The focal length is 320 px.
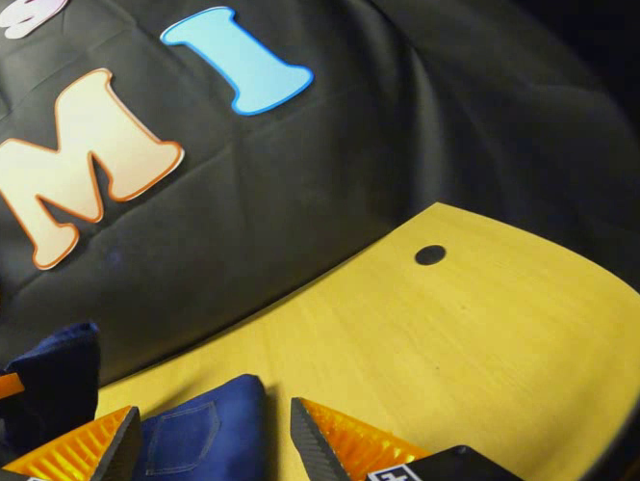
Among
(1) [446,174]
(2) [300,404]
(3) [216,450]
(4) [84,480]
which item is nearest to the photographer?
(4) [84,480]

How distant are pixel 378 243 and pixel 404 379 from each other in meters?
0.389

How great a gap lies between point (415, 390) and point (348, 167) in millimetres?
470

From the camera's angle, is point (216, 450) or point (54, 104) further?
point (54, 104)

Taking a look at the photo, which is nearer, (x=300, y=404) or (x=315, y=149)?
(x=300, y=404)

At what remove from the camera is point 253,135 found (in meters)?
0.533

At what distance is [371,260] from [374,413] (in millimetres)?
363

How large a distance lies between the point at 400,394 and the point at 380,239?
430 mm

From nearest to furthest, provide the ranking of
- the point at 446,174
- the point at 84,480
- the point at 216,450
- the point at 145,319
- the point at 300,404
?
1. the point at 84,480
2. the point at 300,404
3. the point at 216,450
4. the point at 145,319
5. the point at 446,174

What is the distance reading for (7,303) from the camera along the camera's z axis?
380 mm

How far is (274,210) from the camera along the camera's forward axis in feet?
1.904

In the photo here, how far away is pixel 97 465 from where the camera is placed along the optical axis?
5.4 centimetres

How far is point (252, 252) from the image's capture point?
58.6cm

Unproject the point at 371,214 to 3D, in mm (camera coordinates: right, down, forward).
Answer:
(115, -64, 660)

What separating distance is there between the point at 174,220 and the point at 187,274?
12.3 centimetres

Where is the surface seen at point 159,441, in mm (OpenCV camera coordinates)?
(-190, 307, 284)

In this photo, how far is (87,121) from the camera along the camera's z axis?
0.399 metres

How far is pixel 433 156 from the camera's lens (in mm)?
678

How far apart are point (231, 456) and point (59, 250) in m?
0.510

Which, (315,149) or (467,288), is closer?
(467,288)

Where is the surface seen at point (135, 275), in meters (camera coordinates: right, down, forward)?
(-0.344, 0.070, 0.497)

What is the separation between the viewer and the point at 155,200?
482 millimetres

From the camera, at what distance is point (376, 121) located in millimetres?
613
